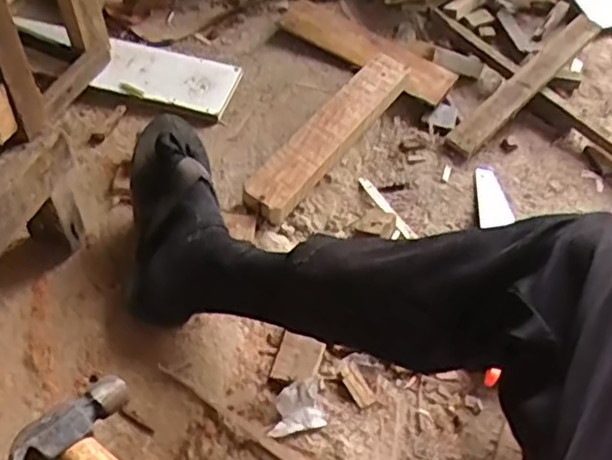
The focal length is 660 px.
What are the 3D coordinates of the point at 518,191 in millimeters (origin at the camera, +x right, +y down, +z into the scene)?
(326, -59, 1016)

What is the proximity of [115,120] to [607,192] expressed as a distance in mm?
757

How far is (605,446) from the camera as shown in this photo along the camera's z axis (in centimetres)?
44.3

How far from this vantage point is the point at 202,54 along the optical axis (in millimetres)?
1129

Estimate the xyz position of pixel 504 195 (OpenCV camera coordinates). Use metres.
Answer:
(0.299, -0.051, 0.999)

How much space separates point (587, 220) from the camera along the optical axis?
55.1 cm

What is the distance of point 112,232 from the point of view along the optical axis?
0.859 meters

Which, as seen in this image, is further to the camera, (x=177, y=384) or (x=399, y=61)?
(x=399, y=61)

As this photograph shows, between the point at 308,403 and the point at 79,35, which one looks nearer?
the point at 308,403

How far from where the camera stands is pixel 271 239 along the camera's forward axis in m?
0.887

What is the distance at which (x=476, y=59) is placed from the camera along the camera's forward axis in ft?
3.871

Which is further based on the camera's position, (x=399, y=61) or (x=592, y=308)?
(x=399, y=61)

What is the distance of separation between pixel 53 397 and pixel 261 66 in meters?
0.621

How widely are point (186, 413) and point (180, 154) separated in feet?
0.994

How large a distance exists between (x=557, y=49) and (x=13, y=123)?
0.877 meters

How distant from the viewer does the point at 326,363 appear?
80.2 centimetres

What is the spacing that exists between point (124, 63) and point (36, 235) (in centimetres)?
36.0

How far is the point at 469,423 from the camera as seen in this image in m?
0.771

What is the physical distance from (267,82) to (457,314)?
64.4 centimetres

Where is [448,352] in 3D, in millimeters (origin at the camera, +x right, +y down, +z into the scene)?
(124, 107, 579)

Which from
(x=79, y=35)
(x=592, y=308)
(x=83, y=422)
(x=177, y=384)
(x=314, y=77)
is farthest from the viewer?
(x=314, y=77)

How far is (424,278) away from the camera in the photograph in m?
0.576

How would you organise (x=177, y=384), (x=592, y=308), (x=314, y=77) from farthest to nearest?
1. (x=314, y=77)
2. (x=177, y=384)
3. (x=592, y=308)
